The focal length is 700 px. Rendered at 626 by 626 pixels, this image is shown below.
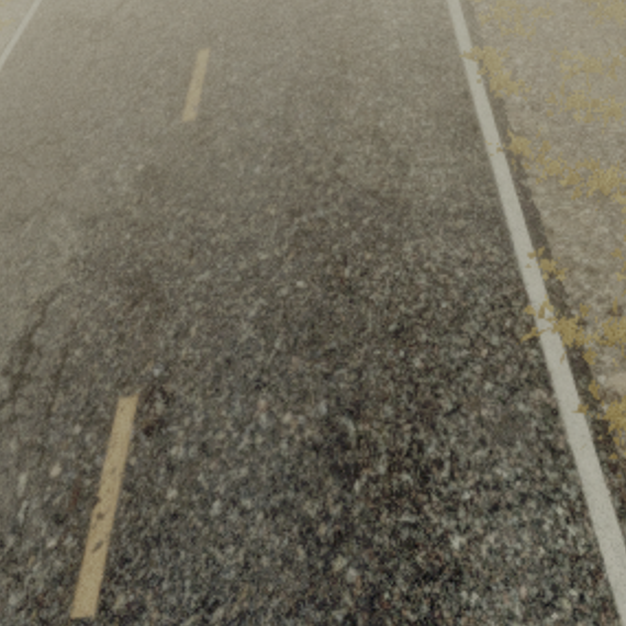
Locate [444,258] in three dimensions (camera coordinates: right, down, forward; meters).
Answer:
(1.26, -0.54, 6.54)

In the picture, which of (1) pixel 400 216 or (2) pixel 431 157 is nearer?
(1) pixel 400 216

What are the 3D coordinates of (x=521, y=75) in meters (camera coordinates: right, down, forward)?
(2.62, -2.98, 8.37)

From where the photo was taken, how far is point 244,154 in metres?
8.17

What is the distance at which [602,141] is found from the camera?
7.31m

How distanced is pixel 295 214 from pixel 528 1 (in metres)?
5.15

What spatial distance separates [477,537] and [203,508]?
6.65ft

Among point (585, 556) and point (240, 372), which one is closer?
point (585, 556)

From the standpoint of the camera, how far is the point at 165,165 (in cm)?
837

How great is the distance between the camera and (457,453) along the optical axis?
17.4 ft

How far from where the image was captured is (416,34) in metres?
9.17

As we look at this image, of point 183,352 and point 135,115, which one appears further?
point 135,115

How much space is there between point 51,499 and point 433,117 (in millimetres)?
5488

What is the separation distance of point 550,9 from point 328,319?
5825 mm

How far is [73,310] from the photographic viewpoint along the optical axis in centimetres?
718

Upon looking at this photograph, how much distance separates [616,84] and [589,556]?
222 inches

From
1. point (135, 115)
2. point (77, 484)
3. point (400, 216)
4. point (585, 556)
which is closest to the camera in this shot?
point (585, 556)

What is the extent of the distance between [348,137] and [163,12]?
199 inches

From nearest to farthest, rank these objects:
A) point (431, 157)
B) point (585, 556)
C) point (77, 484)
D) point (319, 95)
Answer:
1. point (585, 556)
2. point (77, 484)
3. point (431, 157)
4. point (319, 95)

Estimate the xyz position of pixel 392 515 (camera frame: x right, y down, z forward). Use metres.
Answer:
(0.58, 1.41, 5.12)

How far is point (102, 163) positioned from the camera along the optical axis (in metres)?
8.72

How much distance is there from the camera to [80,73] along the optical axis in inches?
411

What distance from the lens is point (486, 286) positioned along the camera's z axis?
6237 mm
